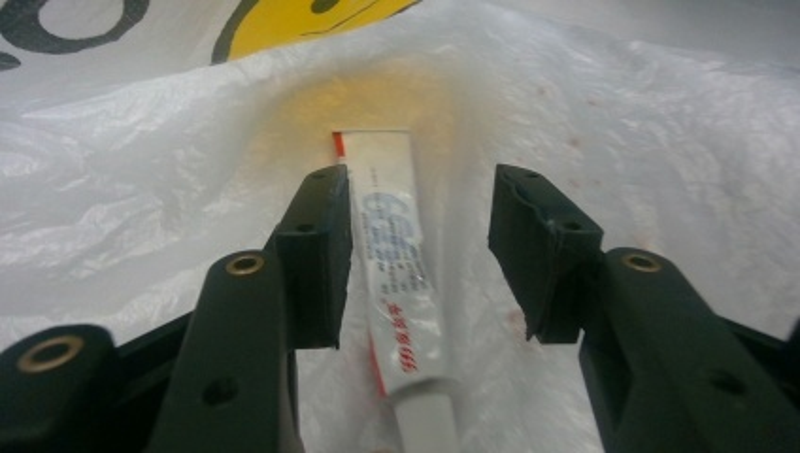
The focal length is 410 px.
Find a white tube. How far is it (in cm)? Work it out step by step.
Location: (404, 312)
Edge pixels: (368, 297), (432, 285)
Apparent span = √((432 - 368)² + (297 - 285)²) = 65 px
Actual span ≈ 1.9 cm
Distance = focal length × actual span / apparent span = 410 × 1.9 / 65 = 12.0 cm
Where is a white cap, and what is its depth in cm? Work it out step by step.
Location: (423, 410)
Edge pixels: (399, 422), (453, 422)
Apparent span = 453 - 399 = 54 px
Actual span ≈ 1.4 cm
Distance = focal length × actual span / apparent span = 410 × 1.4 / 54 = 10.6 cm
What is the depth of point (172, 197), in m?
0.147
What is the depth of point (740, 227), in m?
0.164
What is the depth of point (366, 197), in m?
0.146
